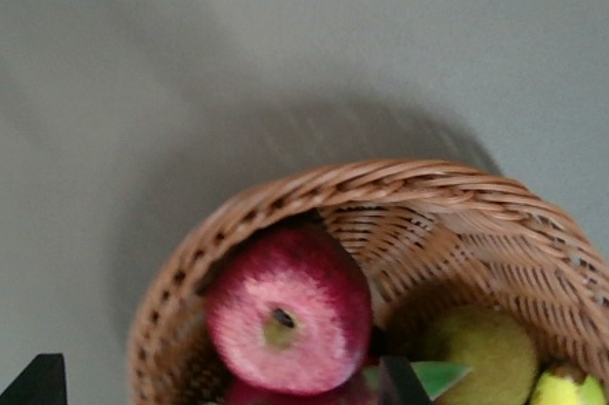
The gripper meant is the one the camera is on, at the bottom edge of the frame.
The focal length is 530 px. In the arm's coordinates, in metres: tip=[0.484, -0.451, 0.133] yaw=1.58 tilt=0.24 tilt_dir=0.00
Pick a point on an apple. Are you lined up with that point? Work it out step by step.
Apple: at (288, 312)
Spot straight below the gripper: (230, 287)
Gap right in the image ≈ 0.024 m
Gap up in the image ≈ -0.009 m
Image right, in the arm's axes = (cos(yaw), sin(yaw)) = (cos(1.58), sin(1.58)) = (-0.009, 1.000)
Image up, in the arm's axes = (-sin(yaw), cos(yaw)) = (-1.000, -0.009)
Move = gap right · image right + gap up · image up = 0.024 · (-0.009, 1.000) + (-0.009) · (-1.000, -0.009) = (0.009, 0.024) m
New position = tip + move = (0.484, -0.451) + (0.009, 0.024) = (0.493, -0.427) m
Distance to move = √(0.009² + 0.024²) = 0.026 m
Lined up (within 0.02 m)? 0.026 ≥ 0.02, so no
